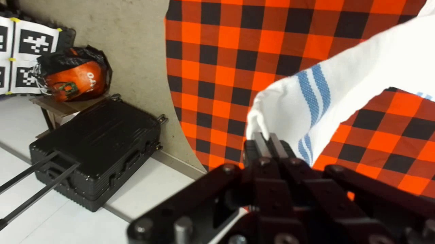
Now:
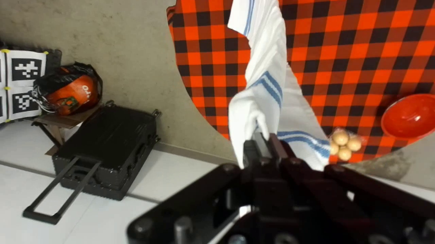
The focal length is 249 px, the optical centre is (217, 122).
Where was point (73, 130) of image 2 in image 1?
[66, 119]
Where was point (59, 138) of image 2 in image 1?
[54, 123]
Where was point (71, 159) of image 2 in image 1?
[48, 153]
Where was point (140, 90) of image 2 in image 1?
[149, 90]
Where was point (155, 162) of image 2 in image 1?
[149, 172]
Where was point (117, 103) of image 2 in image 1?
[124, 98]
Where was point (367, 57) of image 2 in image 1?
out of view
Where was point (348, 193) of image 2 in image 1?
on the gripper
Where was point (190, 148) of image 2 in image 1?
[192, 165]
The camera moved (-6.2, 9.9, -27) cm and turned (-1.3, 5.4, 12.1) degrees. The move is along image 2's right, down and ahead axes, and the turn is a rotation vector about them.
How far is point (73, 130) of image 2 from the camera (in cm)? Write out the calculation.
In image 1: (66, 119)
Lens distortion: small
Corrected for the turn = (66, 119) rotated by (1.3, -5.4, -12.1) degrees = (35, 149)
Shift in x = 35 − 73 = -38 px
Pixels from centre = 35 − 217 = -182 px
Depth = (focal length × move right − pixels from centre × move ahead) / shift = (249 × (-6.2) − (-182) × (-27)) / (-38) = (-1543.8 − 4914) / (-38) = -6457.8 / (-38) = 169.9 cm
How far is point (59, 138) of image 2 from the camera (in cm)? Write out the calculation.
In image 1: (54, 123)
Lens distortion: small
Corrected for the turn = (54, 123) rotated by (1.3, -5.4, -12.1) degrees = (22, 156)
Shift in x = 22 − 59 = -37 px
Pixels from centre = 22 − 217 = -195 px
Depth = (focal length × move right − pixels from centre × move ahead) / shift = (249 × (-6.2) − (-195) × (-27)) / (-37) = (-1543.8 − 5265) / (-37) = -6808.8 / (-37) = 184.0 cm
